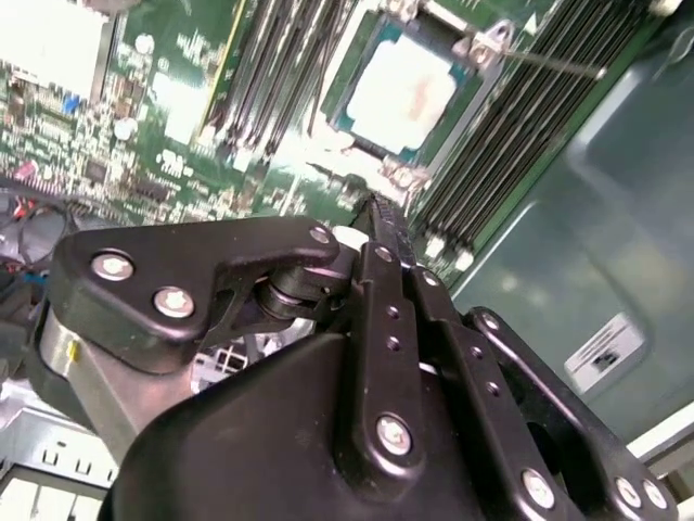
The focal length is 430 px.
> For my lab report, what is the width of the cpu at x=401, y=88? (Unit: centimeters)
4.4 centimeters
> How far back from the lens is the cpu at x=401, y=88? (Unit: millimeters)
208 millimeters
